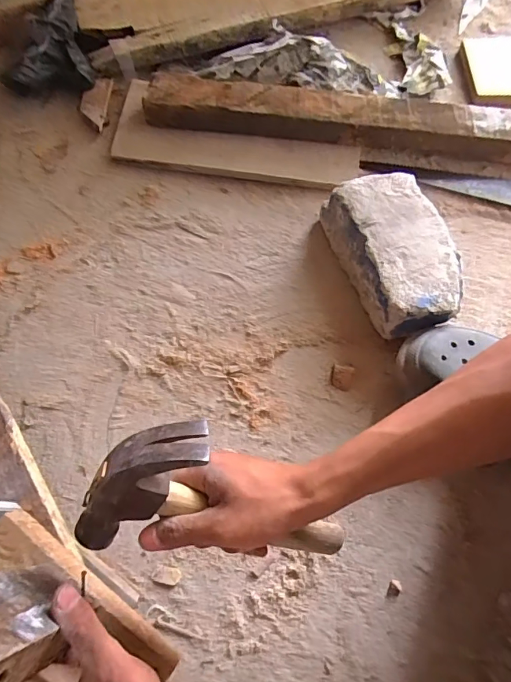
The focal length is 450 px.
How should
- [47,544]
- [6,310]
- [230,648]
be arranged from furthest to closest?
1. [6,310]
2. [230,648]
3. [47,544]

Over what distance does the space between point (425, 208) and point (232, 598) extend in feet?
1.634

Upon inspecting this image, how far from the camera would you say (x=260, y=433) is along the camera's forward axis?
0.514 meters

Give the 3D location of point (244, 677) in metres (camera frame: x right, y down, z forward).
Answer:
(-0.011, 0.330, 0.414)

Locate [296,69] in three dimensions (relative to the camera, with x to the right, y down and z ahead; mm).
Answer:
(66, -434, 755)

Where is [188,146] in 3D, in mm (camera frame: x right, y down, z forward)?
(-95, -274, 659)

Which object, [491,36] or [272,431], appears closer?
[272,431]

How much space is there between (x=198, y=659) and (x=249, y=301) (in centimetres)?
40.3

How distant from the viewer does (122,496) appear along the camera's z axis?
0.293 metres

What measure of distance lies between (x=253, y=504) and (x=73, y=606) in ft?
0.433

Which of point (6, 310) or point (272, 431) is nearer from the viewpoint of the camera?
point (272, 431)

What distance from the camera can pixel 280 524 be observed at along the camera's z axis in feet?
0.991

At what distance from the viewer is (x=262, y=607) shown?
0.438m

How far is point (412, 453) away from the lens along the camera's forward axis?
31.5 cm

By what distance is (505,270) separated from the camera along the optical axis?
0.609 meters

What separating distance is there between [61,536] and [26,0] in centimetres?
80.6

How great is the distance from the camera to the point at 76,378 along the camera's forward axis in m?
0.536

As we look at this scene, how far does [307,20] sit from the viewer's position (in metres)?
0.749

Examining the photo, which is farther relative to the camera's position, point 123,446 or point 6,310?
point 6,310

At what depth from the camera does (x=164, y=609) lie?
43.6cm

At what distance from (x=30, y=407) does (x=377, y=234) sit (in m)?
0.456

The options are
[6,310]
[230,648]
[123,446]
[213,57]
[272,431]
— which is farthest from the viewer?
[213,57]

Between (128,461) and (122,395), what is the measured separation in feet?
0.844
